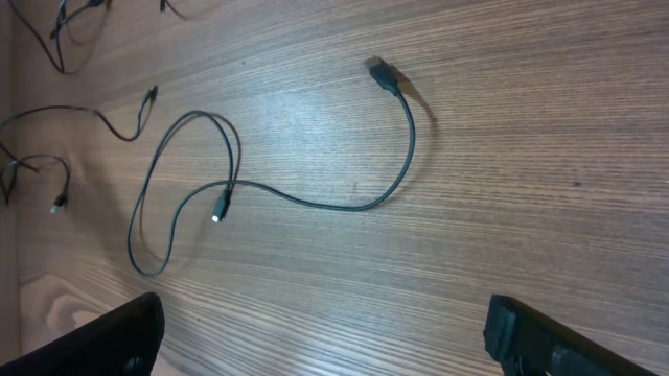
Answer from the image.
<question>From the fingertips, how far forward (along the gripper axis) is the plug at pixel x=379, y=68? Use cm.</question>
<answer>24.2 centimetres forward.</answer>
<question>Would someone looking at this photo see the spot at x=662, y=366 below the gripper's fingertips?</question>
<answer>Yes.</answer>
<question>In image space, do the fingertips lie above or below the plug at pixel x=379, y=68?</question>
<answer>In the picture, the fingertips are below the plug at pixel x=379, y=68.</answer>
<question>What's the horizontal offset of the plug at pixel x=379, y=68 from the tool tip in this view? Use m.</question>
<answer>I'd say 0.041 metres right.</answer>
